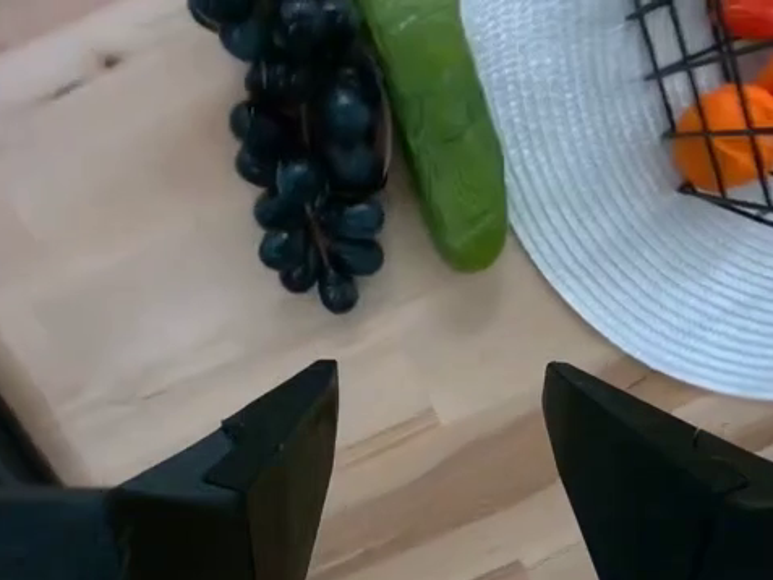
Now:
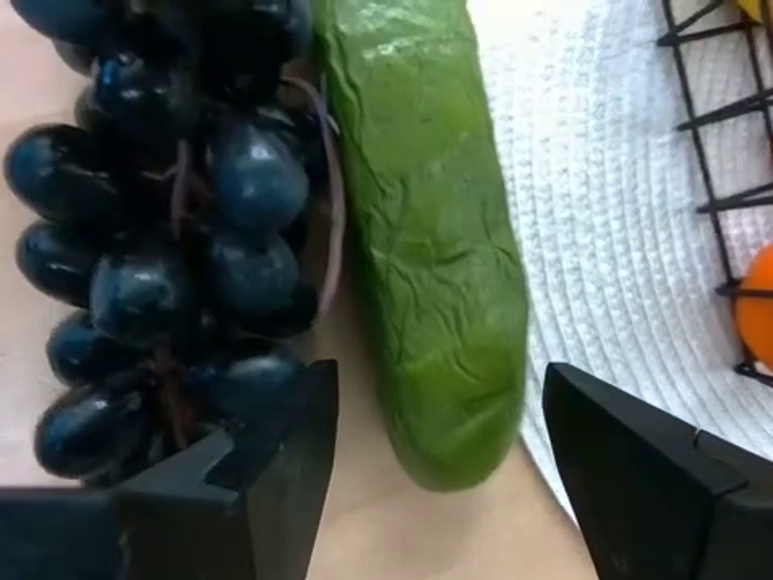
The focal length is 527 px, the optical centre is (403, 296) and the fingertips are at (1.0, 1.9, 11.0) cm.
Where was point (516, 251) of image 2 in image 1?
[492, 129]
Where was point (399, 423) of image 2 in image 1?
[435, 234]
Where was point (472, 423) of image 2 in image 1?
[474, 230]
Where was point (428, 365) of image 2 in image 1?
[445, 199]
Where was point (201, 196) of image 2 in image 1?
[316, 125]
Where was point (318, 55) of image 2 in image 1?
[367, 35]
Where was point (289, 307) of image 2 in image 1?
[369, 176]
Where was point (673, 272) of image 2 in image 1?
[628, 126]
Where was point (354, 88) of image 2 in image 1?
[387, 50]
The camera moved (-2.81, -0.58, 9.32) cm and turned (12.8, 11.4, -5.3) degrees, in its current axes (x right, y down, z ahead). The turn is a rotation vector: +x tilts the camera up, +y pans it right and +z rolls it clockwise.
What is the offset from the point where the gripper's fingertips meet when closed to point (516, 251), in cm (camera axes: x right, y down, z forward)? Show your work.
Match in image 1: (492, 129)
Lens distortion: small
With the camera's turn undone = (492, 129) rotated by (-12.8, -11.4, 5.3) degrees = (393, 257)
Disparity in x = 393 - 516 = -123 px
Pixels from centre = 393 - 403 = -10 px
Depth = (focal length · move right - pixels from centre · move ahead) / disparity = (527 · (-2.81) - (-10) · 9.32) / (-123) = (-1480.87 - (-93.2)) / (-123) = -1387.67 / (-123) = 11.3 cm
Right of the camera = (x - centre x) · depth / focal length = (516 - 403) · 11.3 / 527 = 2.4 cm
Down from the camera = (y - centre y) · depth / focal length = (251 - 296) · 11.3 / 527 = -1.0 cm
Offset = (right, down, depth) - fingertips = (2.4, -1.0, 11.3) - (1.0, 1.9, 11.0) = (1.4, -2.9, 0.3) cm
Between the fingers? no
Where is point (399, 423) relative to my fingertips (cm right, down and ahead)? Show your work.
Match in image 1: (435, 234)
Lens distortion: small
With the camera's turn undone = (435, 234) rotated by (-12.8, -11.4, 5.3) degrees = (330, 351)
Disparity in y = 351 - 423 = -72 px
Pixels from centre = 351 - 296 = 55 px
Depth = (focal length · move down - pixels from centre · move ahead) / disparity = (527 · (-0.58) - 55 · 9.32) / (-72) = (-305.66 - 512.6) / (-72) = -818.26 / (-72) = 11.4 cm
Right of the camera = (x - centre x) · depth / focal length = (399 - 403) · 11.4 / 527 = -0.1 cm
Down from the camera = (y - centre y) · depth / focal length = (423 - 296) · 11.4 / 527 = 2.7 cm
Offset = (right, down, depth) - fingertips = (-0.1, 2.7, 11.4) - (1.0, 1.9, 11.0) = (-1.1, 0.8, 0.4) cm
Between the fingers? yes
